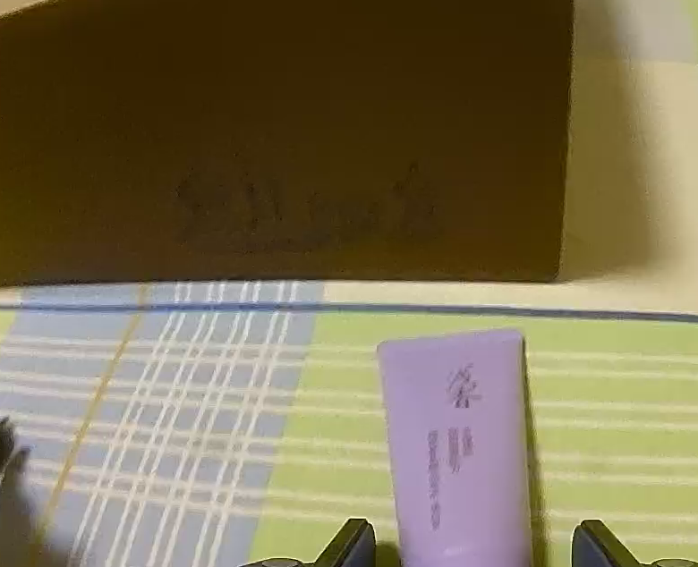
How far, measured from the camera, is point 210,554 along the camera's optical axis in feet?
0.571

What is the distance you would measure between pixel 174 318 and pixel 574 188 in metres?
0.158

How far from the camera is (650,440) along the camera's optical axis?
16.9 centimetres

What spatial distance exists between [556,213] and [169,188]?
0.123 m

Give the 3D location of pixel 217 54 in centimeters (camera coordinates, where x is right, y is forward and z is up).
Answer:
(-3.7, 17.2, 6.2)

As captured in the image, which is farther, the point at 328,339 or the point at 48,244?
the point at 48,244

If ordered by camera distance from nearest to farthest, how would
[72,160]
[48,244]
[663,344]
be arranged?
[663,344] → [72,160] → [48,244]

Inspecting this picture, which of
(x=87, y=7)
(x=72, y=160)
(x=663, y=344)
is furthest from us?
(x=72, y=160)

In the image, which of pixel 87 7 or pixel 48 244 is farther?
pixel 48 244

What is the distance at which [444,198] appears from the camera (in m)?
0.196

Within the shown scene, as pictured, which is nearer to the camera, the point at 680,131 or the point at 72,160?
the point at 72,160

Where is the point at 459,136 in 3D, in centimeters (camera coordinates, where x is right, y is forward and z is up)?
(2.9, 17.8, 4.1)

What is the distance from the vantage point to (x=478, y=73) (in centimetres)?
16.2

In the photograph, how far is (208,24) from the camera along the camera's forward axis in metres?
0.166

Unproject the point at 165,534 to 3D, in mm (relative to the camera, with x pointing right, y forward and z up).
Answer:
(-56, 181, -71)

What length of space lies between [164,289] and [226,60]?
0.108 meters

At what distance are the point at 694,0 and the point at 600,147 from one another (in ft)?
0.610

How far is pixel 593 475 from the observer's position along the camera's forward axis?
0.545 feet

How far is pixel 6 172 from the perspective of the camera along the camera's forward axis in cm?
22.1

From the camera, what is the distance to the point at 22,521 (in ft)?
0.637

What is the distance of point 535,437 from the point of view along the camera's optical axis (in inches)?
7.00

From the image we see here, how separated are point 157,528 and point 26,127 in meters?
0.136

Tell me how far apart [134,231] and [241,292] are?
1.80 inches
